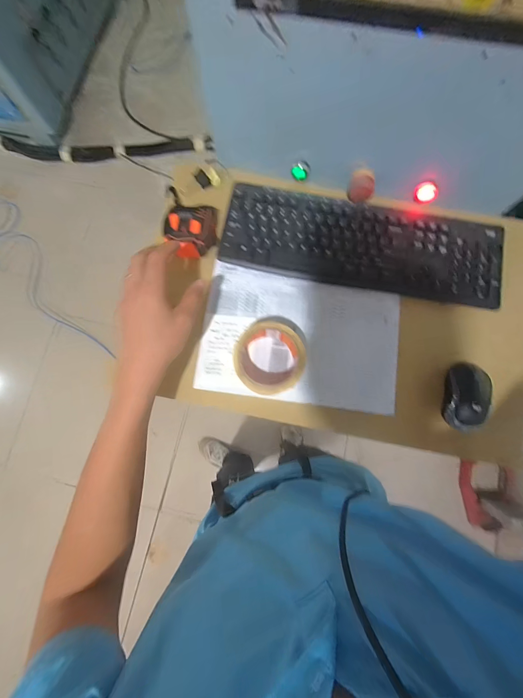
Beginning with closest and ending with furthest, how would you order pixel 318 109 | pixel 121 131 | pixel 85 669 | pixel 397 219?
pixel 85 669
pixel 318 109
pixel 397 219
pixel 121 131

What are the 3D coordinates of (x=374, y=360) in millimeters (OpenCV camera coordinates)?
(171, 17, 438)

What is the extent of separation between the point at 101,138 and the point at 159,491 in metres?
2.100

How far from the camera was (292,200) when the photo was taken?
0.463 meters

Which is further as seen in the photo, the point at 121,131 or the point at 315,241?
the point at 121,131

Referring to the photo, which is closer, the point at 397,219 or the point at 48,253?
the point at 397,219

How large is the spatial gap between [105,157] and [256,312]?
77.14 inches

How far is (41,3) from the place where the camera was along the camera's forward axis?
149.8cm

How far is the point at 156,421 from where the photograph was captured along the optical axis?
1485 mm

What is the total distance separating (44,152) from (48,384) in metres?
1.425

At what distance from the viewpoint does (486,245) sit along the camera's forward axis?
0.451 metres

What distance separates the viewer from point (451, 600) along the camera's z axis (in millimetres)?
206

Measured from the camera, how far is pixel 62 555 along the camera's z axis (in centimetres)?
29.6

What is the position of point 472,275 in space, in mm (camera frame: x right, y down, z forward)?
(321, -111, 440)

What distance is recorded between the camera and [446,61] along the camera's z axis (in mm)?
303

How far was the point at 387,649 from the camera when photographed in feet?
0.573

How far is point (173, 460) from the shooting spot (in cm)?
147.5

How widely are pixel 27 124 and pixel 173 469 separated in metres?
2.074

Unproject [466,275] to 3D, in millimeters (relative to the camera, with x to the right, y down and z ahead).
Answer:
(311, -112, 438)

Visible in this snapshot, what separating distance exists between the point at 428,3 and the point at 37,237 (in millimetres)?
2022

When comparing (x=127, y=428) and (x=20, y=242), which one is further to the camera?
(x=20, y=242)

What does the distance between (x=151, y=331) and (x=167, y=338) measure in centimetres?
1.8

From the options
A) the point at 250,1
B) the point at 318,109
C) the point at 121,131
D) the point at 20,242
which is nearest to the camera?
the point at 250,1
